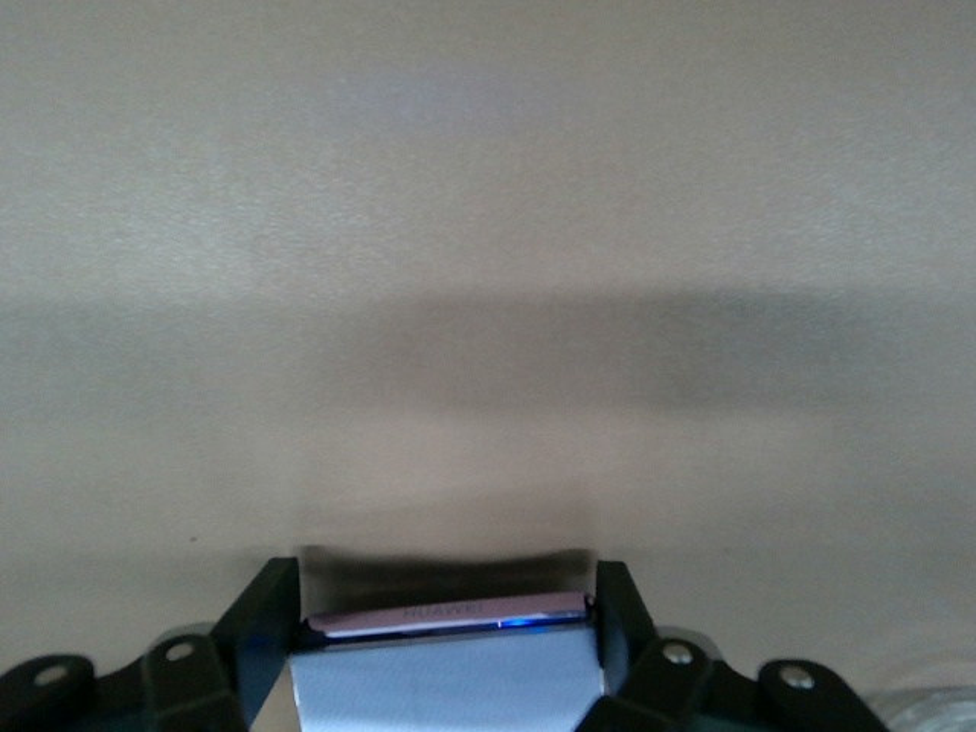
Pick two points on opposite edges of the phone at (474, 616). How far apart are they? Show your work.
Real span ~ 6.8 cm
Endpoints: (301, 634), (591, 605)
Span in pixels = sqrt((591 - 301)**2 + (634 - 605)**2) = 291 px
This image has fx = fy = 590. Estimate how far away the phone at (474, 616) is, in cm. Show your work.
Depth = focal length * real span / span in pixels = 590 * 6.8 / 291 = 13.8 cm
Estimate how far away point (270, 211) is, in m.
0.142
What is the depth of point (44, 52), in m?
0.137
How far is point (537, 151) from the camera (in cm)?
14.0
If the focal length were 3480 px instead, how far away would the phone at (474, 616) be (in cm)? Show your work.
Depth = focal length * real span / span in pixels = 3480 * 6.8 / 291 = 81.3 cm
